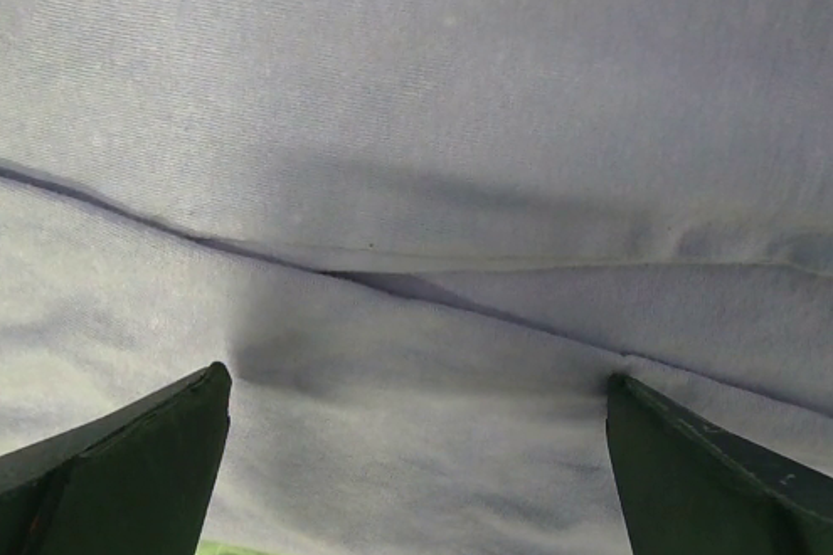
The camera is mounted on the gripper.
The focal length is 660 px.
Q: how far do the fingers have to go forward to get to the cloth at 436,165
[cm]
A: 2.6 cm.
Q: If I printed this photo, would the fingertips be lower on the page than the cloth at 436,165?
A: Yes.
